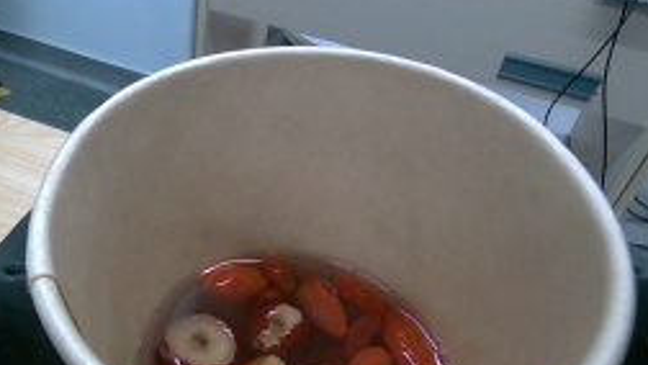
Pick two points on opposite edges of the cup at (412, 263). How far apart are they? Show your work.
Physical size ≈ 7.2 cm
Opposite edges: (27, 263), (628, 263)
Size in pixels = 628 - 27 = 601 px
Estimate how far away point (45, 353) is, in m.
0.072
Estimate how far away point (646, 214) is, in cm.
151.8
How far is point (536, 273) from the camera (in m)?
0.084
